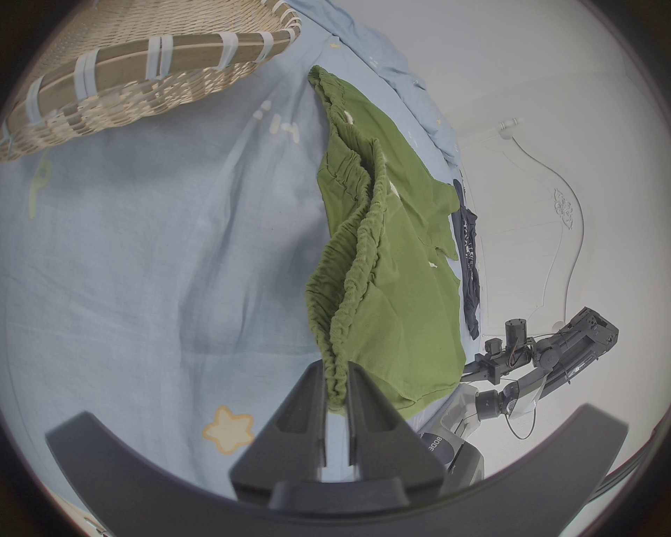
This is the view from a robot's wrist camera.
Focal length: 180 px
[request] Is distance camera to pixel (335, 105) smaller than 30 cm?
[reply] yes
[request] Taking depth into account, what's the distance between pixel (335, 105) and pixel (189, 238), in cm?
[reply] 20.0 cm or so.
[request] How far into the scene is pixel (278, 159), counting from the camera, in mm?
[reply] 133 mm or so.
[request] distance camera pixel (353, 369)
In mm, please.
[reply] Depth: 79 mm.
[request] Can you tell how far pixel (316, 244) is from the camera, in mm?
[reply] Somewhere near 151 mm.
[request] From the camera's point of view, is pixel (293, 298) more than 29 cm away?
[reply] no
